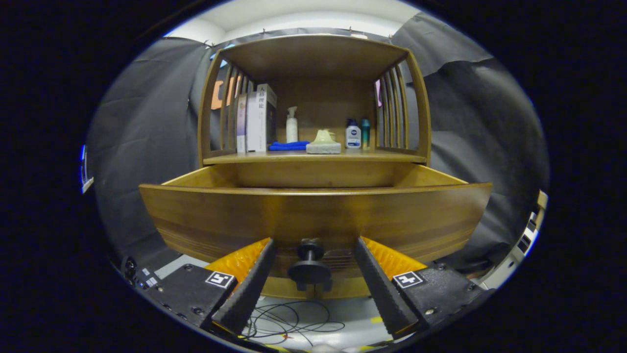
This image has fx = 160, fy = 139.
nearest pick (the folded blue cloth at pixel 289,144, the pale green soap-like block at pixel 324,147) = The pale green soap-like block
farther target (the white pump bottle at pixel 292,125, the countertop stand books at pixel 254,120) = The white pump bottle
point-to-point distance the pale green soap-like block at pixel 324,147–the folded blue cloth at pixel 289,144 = 22.0cm
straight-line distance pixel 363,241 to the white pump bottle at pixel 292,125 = 55.1cm
